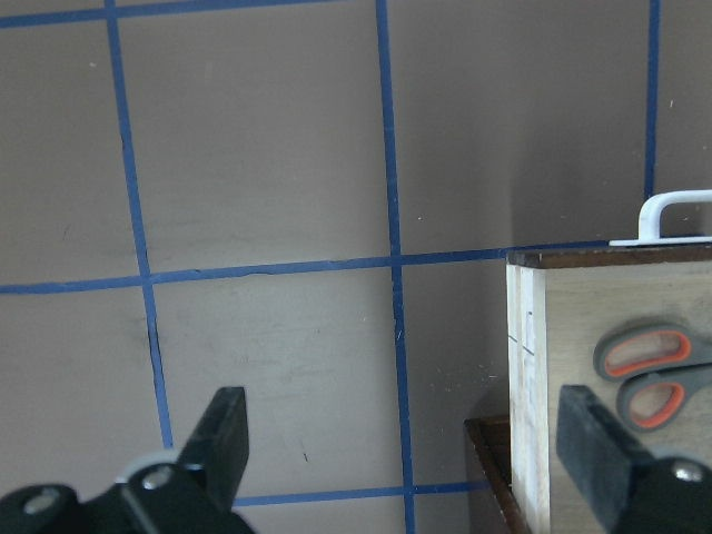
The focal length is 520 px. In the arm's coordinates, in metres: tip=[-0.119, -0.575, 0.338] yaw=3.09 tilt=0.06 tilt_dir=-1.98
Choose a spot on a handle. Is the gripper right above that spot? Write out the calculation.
Handle: pixel (651, 399)
Spot straight below the gripper: (377, 254)
Gap right in the picture ≈ 0.203 m
Gap up in the picture ≈ -0.100 m
Picture right, in the arm's axes = (cos(yaw), sin(yaw)) = (cos(3.09), sin(3.09)) = (-0.999, 0.052)
Picture up, in the arm's axes = (-sin(yaw), cos(yaw)) = (-0.052, -0.999)
Move = gap right × picture right + gap up × picture up = 0.203 × (-0.999, 0.052) + (-0.100) × (-0.052, -0.999) = (-0.198, 0.110) m
Target = tip + move = (-0.119, -0.575) + (-0.198, 0.110) = (-0.317, -0.465) m
Distance to move = √((-0.198)² + 0.110²) = 0.227 m
Lined up (within 0.02 m)? 0.227 ≥ 0.02, so no
